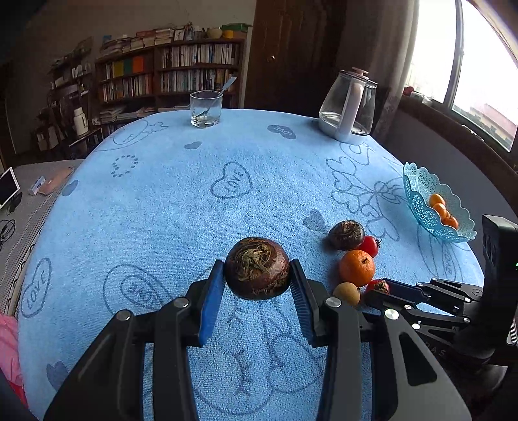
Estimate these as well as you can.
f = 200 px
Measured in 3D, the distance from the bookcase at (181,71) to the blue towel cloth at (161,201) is 73.6 inches.
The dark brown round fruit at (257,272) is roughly 1.4 inches across.
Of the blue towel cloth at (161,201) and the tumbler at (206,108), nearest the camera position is the blue towel cloth.
